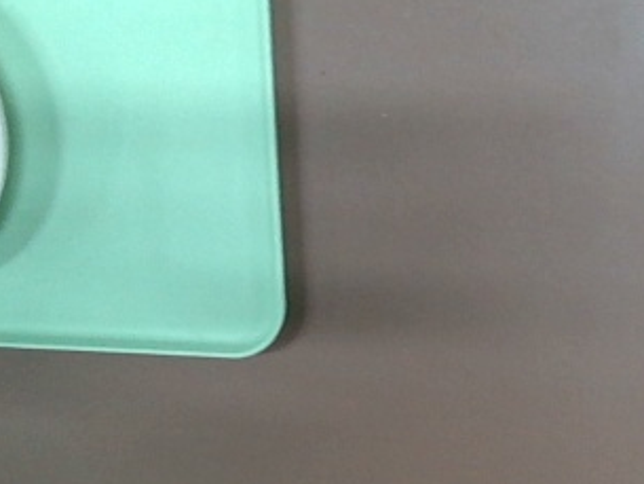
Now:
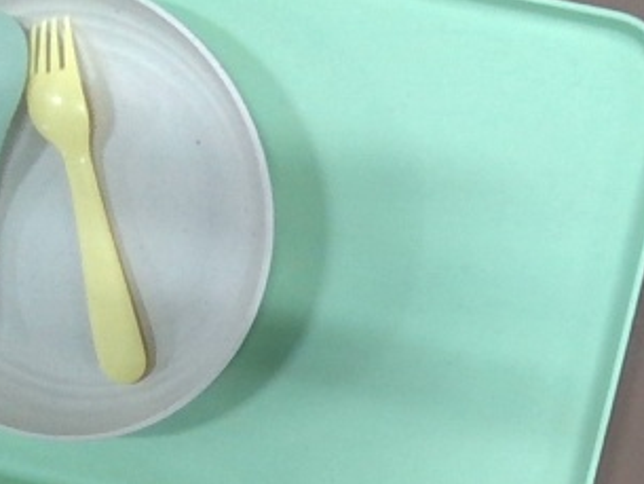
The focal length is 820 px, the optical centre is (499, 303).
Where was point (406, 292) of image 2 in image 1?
[117, 131]
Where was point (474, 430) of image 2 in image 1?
[193, 224]
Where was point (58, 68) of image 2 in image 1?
out of view
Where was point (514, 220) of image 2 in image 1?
[177, 59]
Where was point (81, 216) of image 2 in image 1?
out of view
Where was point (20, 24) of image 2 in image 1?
out of view
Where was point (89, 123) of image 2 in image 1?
out of view
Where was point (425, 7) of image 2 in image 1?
out of view
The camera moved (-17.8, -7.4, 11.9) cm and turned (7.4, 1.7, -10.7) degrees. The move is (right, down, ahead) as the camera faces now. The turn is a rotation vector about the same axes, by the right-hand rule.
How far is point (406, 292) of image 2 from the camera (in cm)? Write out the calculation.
Match in image 1: (117, 131)
Lens distortion: small
With the camera's turn undone = (117, 131) rotated by (-7.4, -1.7, 10.7) degrees = (125, 168)
Disparity in x = 125 - 406 = -281 px
Pixels from centre = 125 - 499 = -374 px
Depth = (focal length × move right - pixels from centre × move ahead) / disparity = (820 × (-17.8) - (-374) × 11.9) / (-281) = (-14596 - (-4450.6)) / (-281) = -10145.4 / (-281) = 36.1 cm
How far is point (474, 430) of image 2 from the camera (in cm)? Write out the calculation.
Match in image 1: (193, 224)
Lens distortion: small
With the camera's turn undone = (193, 224) rotated by (-7.4, -1.7, 10.7) degrees = (178, 271)
Disparity in x = 178 - 474 = -296 px
Pixels from centre = 178 - 499 = -321 px
Depth = (focal length × move right - pixels from centre × move ahead) / disparity = (820 × (-17.8) - (-321) × 11.9) / (-296) = (-14596 - (-3819.9)) / (-296) = -10776.1 / (-296) = 36.4 cm
